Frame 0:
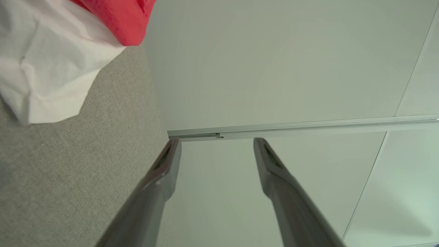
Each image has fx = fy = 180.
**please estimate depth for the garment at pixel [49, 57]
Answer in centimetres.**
12.3 cm

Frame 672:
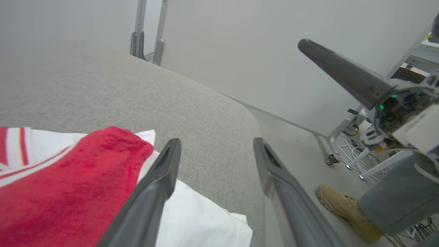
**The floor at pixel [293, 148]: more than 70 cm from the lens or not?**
Yes

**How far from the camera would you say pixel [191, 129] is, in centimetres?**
31.4 cm

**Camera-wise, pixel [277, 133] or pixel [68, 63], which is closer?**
Pixel [68, 63]

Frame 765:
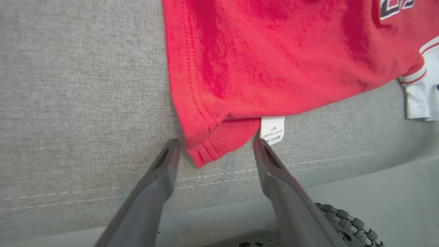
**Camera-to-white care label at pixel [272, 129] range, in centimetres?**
14.5 cm

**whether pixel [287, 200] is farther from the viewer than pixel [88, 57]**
No

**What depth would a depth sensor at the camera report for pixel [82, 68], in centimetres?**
10.0 cm

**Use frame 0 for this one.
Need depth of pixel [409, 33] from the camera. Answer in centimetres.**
63.4 cm

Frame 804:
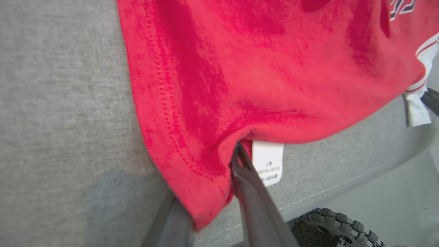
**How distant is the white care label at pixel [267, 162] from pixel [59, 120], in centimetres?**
10.9 cm

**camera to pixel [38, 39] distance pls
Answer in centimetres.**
7.2 cm

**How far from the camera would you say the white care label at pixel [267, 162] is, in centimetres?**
11.7 cm

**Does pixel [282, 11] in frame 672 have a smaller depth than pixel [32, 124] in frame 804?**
No

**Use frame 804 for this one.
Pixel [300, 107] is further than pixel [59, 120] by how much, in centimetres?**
4.8 cm

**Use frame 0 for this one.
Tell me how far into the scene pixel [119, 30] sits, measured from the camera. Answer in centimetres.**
14.5 cm

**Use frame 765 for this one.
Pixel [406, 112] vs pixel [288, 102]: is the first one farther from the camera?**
Yes

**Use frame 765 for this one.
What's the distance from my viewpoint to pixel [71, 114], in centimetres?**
9.9 cm

